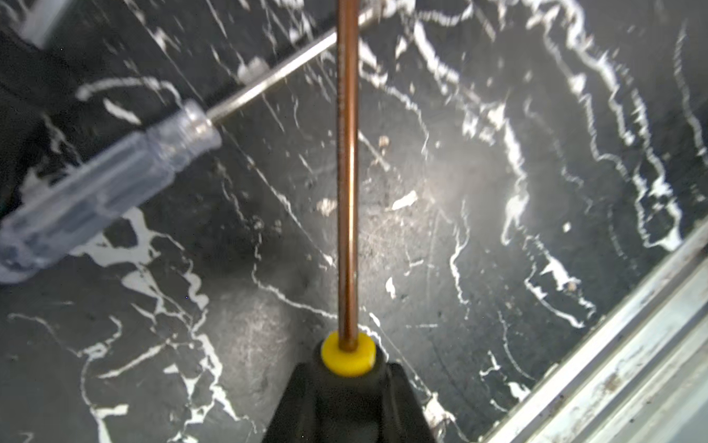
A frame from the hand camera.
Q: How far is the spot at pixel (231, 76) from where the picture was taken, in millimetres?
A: Approximately 115 millimetres.
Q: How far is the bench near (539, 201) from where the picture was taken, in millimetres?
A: Approximately 157 millimetres.
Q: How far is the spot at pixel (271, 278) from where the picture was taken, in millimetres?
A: Approximately 136 millimetres.
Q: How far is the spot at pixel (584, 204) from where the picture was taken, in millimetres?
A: Approximately 163 millimetres.
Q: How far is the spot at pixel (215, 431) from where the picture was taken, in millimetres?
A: Approximately 145 millimetres.
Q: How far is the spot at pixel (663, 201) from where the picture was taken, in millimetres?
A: Approximately 174 millimetres.
